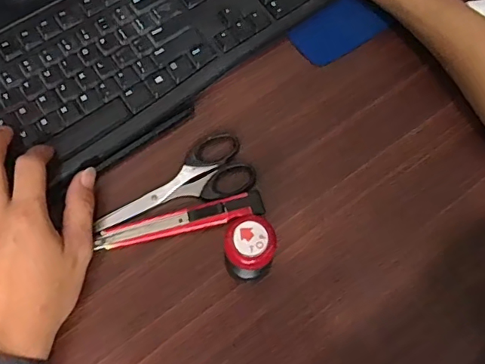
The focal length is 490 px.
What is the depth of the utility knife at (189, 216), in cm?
39.5
